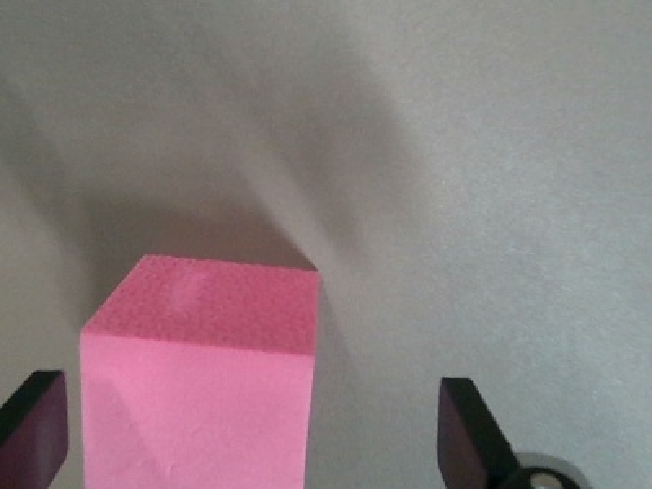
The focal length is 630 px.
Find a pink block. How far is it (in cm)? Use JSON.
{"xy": [199, 346], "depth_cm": 15.7}
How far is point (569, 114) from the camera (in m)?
0.196
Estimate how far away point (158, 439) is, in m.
0.163
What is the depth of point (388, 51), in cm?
19.6
